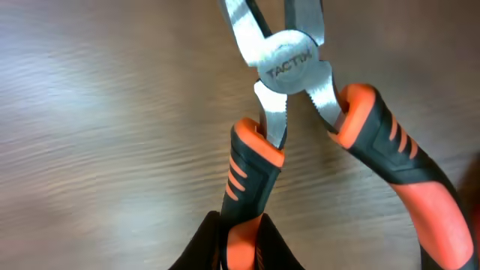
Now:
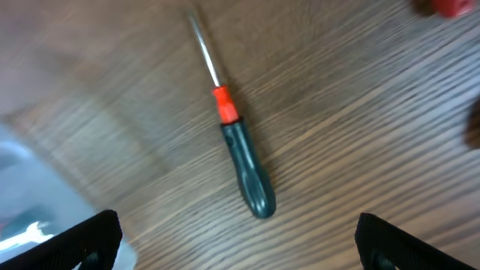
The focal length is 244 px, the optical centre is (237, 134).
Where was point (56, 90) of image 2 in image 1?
[25, 238]
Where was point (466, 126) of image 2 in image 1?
out of view
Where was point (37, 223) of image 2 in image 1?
out of view
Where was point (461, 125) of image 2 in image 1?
out of view
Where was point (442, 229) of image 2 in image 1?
out of view
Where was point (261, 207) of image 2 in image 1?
out of view
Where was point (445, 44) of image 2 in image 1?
out of view
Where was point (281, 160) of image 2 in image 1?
out of view
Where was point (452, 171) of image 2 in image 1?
out of view
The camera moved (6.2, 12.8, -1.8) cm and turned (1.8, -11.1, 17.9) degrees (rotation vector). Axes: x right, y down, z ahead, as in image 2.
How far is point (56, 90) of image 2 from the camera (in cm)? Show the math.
Match in image 1: (25, 238)
Lens distortion: small
Without the rotation = (25, 238) rotated by (-1.8, 11.1, -17.9) degrees = (130, 281)
Parallax in y = 281 − 90 = 191 px
Pixels from centre = 281 − 134 = 147 px
Depth = (focal length × move down − pixels from centre × move ahead) / parallax = (244 × 12.8 − 147 × (-1.8)) / 191 = (3123.2 − (-264.6)) / 191 = 3387.8 / 191 = 17.7 cm
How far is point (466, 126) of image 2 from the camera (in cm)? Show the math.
Match in image 1: out of view, so can't triangulate
Depth by eye ≈ 15.7 cm
